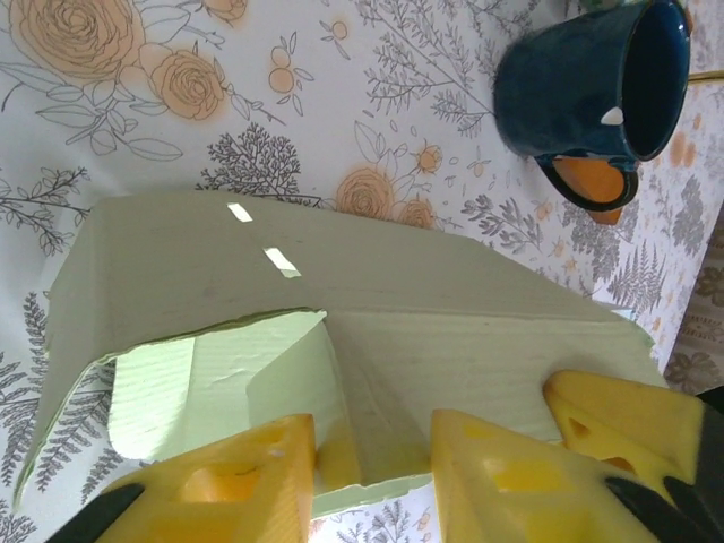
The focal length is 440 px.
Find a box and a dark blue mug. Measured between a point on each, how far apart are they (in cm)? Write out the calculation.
Box: pixel (451, 328), depth ≈ 12.3 cm
Dark blue mug: pixel (594, 80), depth ≈ 23.8 cm
Offset in the image plane ≈ 15.6 cm
Depth offset = 23.8 - 12.3 = 11.5 cm
Total distance = √(offset in the image plane² + depth offset²) = √(15.6² + 11.5²) = 19.4 cm
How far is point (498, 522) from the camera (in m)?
0.054
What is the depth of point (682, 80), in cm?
27.3
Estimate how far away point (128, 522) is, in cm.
5.6
